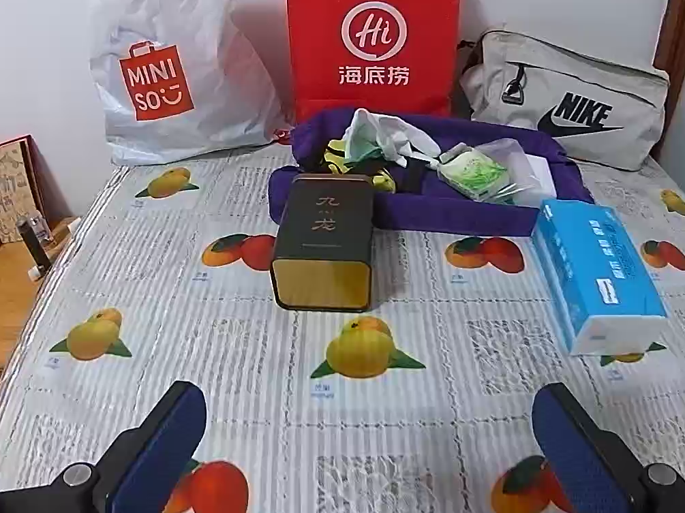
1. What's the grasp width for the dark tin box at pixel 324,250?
7.7 centimeters
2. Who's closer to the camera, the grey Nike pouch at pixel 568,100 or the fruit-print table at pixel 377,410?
the fruit-print table
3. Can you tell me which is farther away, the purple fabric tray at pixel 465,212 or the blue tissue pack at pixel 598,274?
the purple fabric tray
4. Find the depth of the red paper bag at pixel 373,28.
48.4 centimeters
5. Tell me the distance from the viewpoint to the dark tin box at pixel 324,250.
32.3 centimeters
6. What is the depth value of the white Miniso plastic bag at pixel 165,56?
39.7 centimeters
